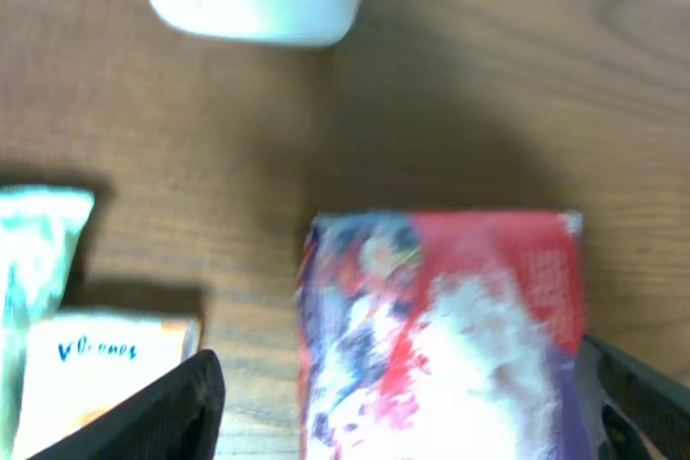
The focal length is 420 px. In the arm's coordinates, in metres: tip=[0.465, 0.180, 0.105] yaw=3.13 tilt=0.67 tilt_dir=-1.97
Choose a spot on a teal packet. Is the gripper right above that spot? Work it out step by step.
Teal packet: at (36, 215)
Going straight down, the gripper lands at: (345, 354)
Offset right in the image ≈ -0.112 m
Offset up in the image ≈ 0.049 m
Image right, in the arm's axes = (cos(yaw), sin(yaw)) = (cos(3.13), sin(3.13)) = (-1.000, 0.012)
Image up, in the arm's axes = (-sin(yaw), cos(yaw)) = (-0.012, -1.000)
Move = offset right · image right + offset up · image up = -0.112 · (-1.000, 0.012) + 0.049 · (-0.012, -1.000) = (0.111, -0.050) m
Target = tip + move = (0.465, 0.180) + (0.111, -0.050) = (0.576, 0.130) m
Length of the move = √(0.111² + (-0.050)²) = 0.122 m
Lined up (within 0.02 m)? 0.122 ≥ 0.02, so no
